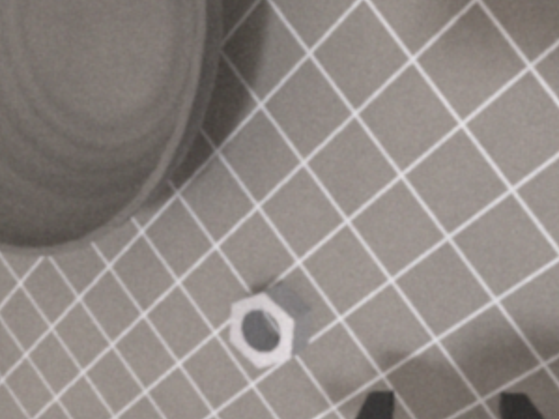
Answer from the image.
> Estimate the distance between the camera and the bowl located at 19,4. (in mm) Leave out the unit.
237
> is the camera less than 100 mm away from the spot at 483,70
No.
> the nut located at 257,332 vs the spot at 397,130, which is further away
nut located at 257,332
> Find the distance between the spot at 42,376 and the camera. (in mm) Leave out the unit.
275
